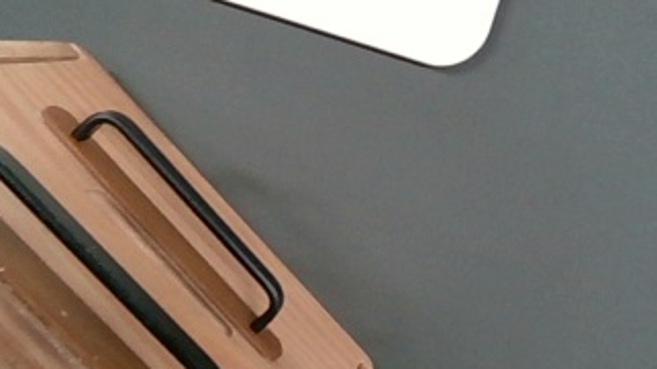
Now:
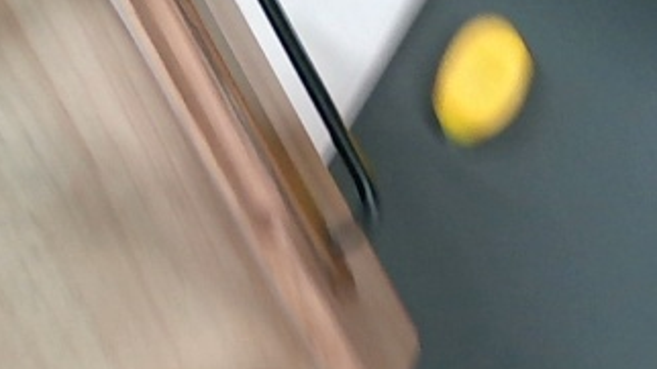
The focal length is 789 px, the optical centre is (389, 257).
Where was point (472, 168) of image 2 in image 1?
out of view
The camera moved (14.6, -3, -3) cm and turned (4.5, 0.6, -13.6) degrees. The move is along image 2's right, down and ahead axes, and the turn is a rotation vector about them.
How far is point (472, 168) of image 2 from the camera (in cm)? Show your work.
Same point in image 1: out of view, so can't triangulate
Depth by eye ≈ 59.1 cm
